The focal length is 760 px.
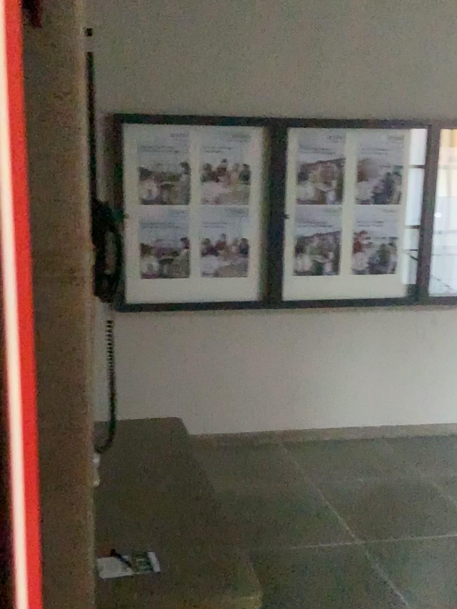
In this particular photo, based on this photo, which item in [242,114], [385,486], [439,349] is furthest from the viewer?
[439,349]

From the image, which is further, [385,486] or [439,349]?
[439,349]

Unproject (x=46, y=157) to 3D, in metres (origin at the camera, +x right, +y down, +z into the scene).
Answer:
(-0.24, -0.20, 1.02)

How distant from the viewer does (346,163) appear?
4.65 m

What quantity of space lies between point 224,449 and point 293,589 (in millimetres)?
1608

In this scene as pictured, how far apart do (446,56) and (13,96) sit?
4.49m

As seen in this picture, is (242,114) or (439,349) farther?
(439,349)

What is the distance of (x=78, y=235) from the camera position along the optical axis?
1.08m

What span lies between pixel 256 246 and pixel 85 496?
3.56m

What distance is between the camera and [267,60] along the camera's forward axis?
4.44 meters

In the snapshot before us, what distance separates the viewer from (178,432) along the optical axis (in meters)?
3.74

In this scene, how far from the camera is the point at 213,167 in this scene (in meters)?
4.48

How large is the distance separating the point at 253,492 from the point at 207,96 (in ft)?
7.36

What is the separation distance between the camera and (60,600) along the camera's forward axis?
1152 millimetres

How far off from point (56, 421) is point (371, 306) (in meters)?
3.91

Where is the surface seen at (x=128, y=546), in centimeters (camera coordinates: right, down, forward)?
(-33, 80, 249)

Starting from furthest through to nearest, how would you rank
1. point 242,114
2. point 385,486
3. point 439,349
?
1. point 439,349
2. point 242,114
3. point 385,486

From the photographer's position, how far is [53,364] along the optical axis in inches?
42.0

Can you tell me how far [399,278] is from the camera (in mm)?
4838

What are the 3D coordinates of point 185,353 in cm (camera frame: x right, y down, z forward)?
(-26, 30, 464)

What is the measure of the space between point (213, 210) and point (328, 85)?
3.27ft

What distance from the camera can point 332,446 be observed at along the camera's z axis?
15.6 feet

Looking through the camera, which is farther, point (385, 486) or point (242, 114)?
point (242, 114)
